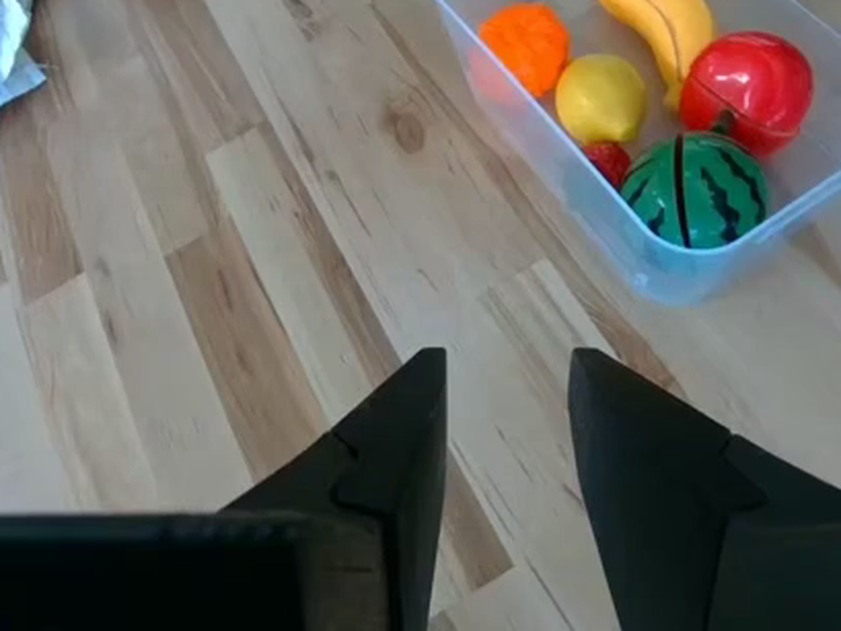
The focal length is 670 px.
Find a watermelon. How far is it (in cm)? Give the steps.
Pixel: (698, 194)
Edge pixels: (652, 144), (743, 235)
Apparent size = √((743 − 652)² + (235 − 144)²) = 129 px
True size ≈ 5.4 cm
Distance = focal length × true size ÷ apparent size = 670 × 5.4 ÷ 129 = 28.0 cm
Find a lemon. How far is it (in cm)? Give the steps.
Pixel: (601, 97)
Edge pixels: (554, 99), (648, 99)
Apparent size = 648 − 554 = 94 px
True size ≈ 4.6 cm
Distance = focal length × true size ÷ apparent size = 670 × 4.6 ÷ 94 = 32.8 cm
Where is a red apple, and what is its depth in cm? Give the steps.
Pixel: (749, 91)
Edge pixels: (692, 66), (807, 111)
Apparent size = √((807 − 692)² + (111 − 66)²) = 123 px
True size ≈ 5.5 cm
Distance = focal length × true size ÷ apparent size = 670 × 5.5 ÷ 123 = 30.0 cm
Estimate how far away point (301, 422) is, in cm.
31.5
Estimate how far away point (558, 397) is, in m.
0.301
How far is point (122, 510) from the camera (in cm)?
31.1
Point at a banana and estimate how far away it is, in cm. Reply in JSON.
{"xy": [656, 11], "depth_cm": 33.0}
